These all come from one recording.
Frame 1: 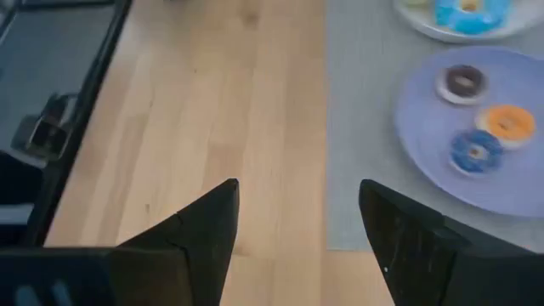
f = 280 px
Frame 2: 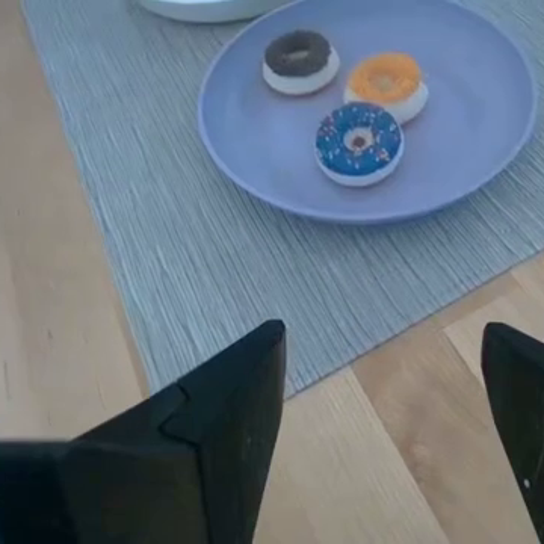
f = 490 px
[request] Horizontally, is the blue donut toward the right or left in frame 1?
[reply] right
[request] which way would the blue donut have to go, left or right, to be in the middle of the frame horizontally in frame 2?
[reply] left
